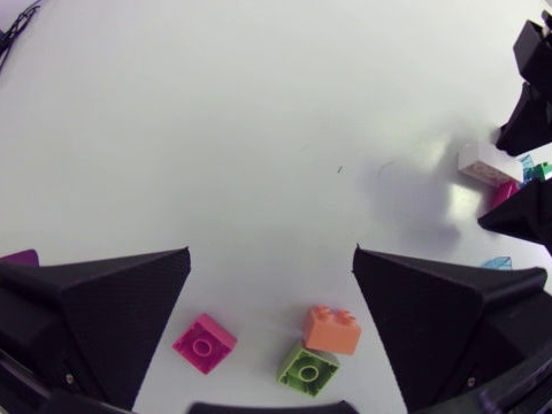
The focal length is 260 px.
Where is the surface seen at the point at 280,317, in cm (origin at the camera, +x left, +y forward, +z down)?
(-0.3, 17.6, 8.0)

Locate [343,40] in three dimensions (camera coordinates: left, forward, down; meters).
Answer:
(-0.065, 0.206, -0.156)

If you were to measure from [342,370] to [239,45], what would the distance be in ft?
0.956

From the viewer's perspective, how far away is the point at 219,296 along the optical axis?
0.588 feet

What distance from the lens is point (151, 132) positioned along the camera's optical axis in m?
0.199

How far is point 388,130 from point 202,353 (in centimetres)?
21.7

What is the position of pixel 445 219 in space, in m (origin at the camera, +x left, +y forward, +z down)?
(-0.138, 0.181, 0.012)

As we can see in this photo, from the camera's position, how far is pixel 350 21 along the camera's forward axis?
0.690 feet

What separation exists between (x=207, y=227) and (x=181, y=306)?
0.213 ft

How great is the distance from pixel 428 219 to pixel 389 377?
0.436ft

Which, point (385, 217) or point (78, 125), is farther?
point (78, 125)

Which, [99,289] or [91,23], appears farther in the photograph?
[91,23]

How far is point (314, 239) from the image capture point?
183 mm

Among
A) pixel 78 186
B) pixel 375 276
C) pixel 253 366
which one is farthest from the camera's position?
pixel 78 186

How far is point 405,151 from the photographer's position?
189 mm

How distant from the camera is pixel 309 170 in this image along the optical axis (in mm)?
190

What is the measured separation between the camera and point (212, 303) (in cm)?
17.9

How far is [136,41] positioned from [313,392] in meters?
0.367

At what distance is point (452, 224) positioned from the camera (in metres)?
0.180

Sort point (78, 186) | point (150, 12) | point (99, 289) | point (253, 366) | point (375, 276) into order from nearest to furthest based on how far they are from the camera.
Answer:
point (99, 289) → point (375, 276) → point (253, 366) → point (78, 186) → point (150, 12)

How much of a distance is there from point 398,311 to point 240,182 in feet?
0.472

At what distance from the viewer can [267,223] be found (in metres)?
0.185

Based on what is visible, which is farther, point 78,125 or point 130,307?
point 78,125
